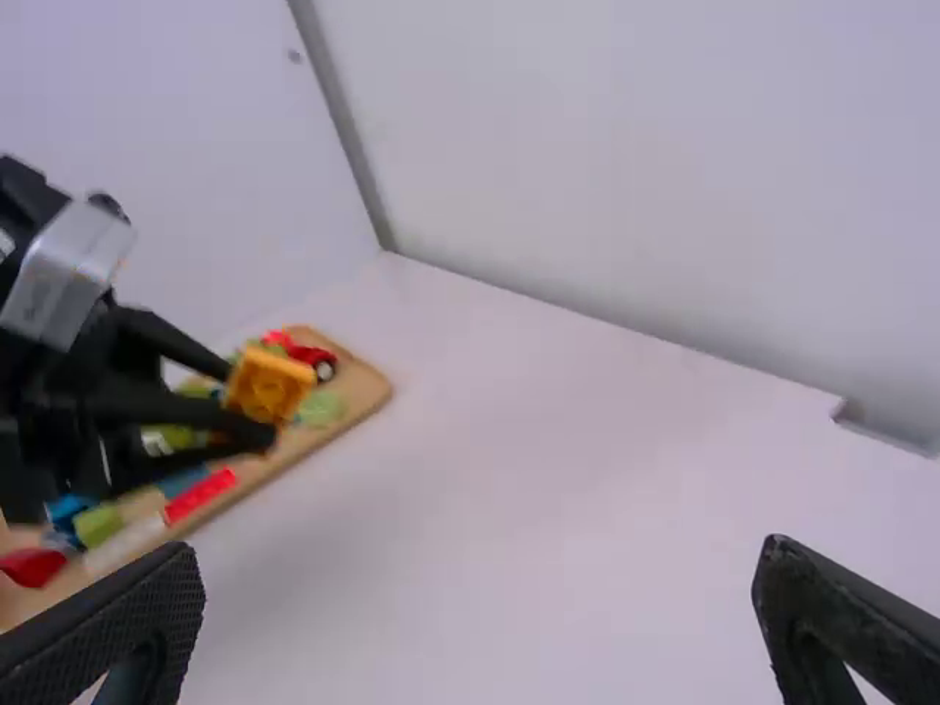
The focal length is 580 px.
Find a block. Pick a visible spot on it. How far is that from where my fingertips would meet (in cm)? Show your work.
Where the fingertips would meet: at (476, 570), depth ≈ 9.5 cm
Block: at (269, 385), depth ≈ 24.7 cm
Forward = object depth - fingertip depth = 24.7 - 9.5 = 15.2 cm
Right of the fingertips ≈ -8.8 cm
Down from the fingertips ≈ -2.4 cm
Total distance = sqrt(forward^2 + right^2 + down^2) = sqrt(15.2^2 + (-8.8)^2 + (-2.4)^2) = 17.7 cm
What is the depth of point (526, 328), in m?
0.627
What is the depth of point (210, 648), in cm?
39.0
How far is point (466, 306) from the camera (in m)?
0.709
